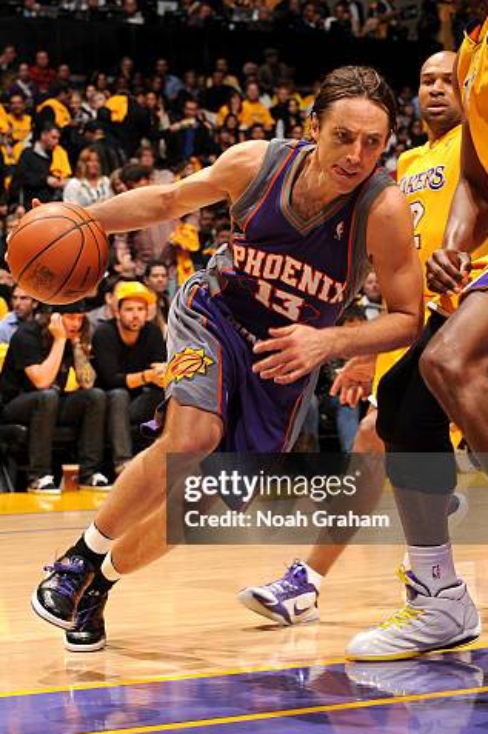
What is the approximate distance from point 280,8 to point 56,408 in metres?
12.6

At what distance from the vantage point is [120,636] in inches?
194

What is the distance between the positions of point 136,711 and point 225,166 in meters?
1.64

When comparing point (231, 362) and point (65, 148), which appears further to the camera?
point (65, 148)

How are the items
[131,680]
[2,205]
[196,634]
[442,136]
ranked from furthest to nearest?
[2,205]
[442,136]
[196,634]
[131,680]

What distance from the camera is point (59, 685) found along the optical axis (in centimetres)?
414

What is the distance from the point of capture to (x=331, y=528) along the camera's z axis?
216 inches

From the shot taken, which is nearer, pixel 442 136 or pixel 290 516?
pixel 442 136

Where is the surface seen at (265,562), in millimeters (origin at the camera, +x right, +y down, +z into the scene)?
(96, 874, 6661)

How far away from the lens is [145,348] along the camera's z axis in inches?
385

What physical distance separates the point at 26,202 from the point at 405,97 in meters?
7.09

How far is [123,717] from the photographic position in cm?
373

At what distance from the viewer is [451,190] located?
225 inches

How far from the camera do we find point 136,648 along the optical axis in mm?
4726

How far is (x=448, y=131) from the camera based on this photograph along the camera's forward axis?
234 inches

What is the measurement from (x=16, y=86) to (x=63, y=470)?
24.6 feet

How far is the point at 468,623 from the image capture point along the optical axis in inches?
181

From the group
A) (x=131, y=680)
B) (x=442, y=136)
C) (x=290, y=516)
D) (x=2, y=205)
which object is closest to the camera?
(x=131, y=680)

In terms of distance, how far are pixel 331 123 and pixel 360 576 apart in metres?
2.55

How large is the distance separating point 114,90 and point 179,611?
1243 cm

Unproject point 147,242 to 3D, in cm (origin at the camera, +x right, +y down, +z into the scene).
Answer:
(-81, -104, 1242)

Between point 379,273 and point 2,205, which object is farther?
point 2,205

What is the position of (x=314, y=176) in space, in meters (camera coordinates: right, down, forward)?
(0.21, -0.57, 4.43)
